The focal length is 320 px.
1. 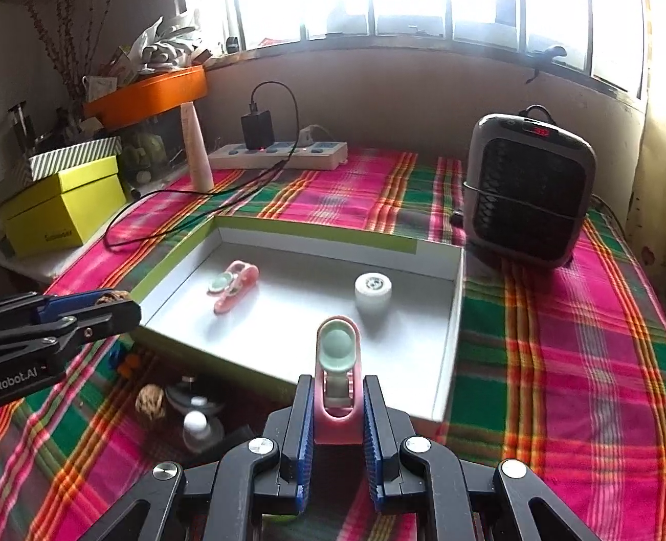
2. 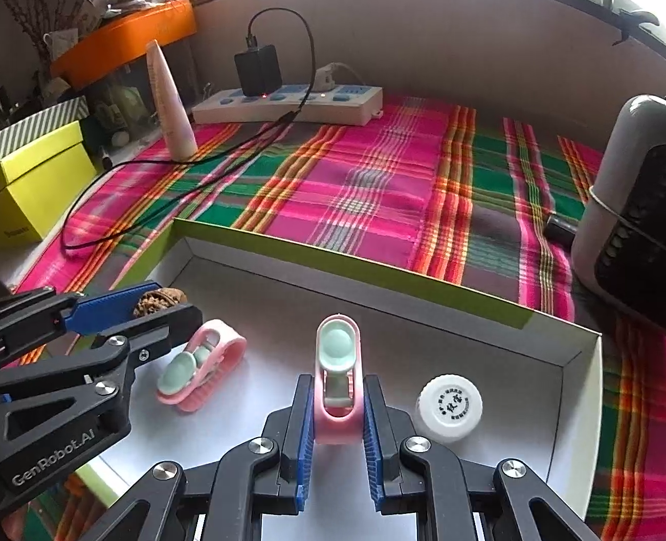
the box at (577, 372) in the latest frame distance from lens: 4.2in
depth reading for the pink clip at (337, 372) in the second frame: 4.3in
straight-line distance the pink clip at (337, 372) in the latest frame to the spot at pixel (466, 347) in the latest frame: 2.8in
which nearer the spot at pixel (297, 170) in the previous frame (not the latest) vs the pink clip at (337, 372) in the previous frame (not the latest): The pink clip at (337, 372) in the previous frame (not the latest)
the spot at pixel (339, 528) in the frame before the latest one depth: 4.7in
